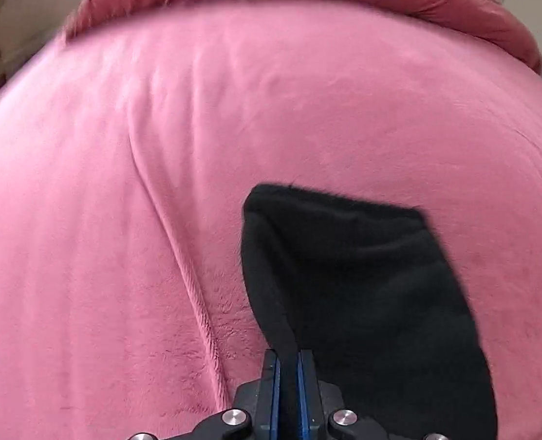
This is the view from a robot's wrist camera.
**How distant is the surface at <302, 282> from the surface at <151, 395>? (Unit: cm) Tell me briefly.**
Estimated: 10.4 cm.

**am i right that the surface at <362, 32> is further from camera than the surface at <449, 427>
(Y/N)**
Y.

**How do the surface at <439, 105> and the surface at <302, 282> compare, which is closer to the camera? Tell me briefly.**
The surface at <302, 282>.

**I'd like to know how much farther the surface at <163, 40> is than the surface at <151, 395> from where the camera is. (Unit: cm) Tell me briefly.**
About 31.3 cm further away.

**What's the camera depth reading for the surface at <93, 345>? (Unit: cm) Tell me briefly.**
14.9 cm, roughly.

